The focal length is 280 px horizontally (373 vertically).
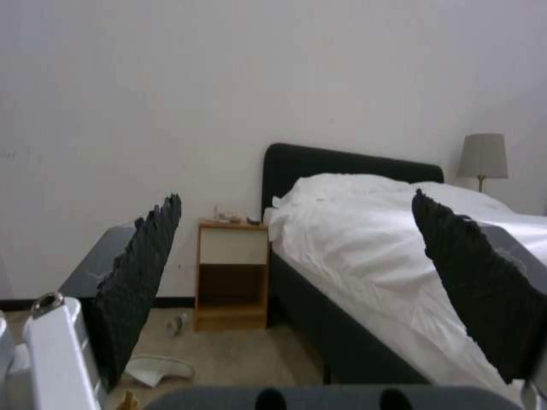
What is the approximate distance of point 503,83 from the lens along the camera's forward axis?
2.349m

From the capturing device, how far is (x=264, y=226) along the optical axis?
1579mm

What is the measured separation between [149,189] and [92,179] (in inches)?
12.34

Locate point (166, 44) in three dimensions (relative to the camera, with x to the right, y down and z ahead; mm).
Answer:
(-650, -721, 1663)

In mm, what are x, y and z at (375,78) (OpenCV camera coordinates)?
(746, -699, 2045)

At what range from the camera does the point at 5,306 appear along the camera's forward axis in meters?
1.512

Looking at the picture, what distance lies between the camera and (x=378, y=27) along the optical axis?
1.994m

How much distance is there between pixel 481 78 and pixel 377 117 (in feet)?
3.275

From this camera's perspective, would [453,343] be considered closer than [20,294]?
Yes

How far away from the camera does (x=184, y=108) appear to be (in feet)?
5.679

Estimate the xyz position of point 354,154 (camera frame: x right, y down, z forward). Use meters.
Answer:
(0.579, -0.273, 2.026)

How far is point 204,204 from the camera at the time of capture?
180.5cm

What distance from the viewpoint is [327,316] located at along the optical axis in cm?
89.9

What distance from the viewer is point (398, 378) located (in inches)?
23.58

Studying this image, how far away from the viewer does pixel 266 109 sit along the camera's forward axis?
186.1 cm

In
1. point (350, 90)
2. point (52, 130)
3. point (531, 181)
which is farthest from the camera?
point (531, 181)

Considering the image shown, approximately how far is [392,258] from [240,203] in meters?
1.348

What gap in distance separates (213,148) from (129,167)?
19.99 inches

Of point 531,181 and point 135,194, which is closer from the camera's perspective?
point 135,194

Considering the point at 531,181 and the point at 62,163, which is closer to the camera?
the point at 62,163

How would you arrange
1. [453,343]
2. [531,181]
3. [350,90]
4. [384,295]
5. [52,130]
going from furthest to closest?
[531,181], [350,90], [52,130], [384,295], [453,343]

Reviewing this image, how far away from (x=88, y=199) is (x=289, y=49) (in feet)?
4.707

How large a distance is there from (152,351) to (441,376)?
1.220 m
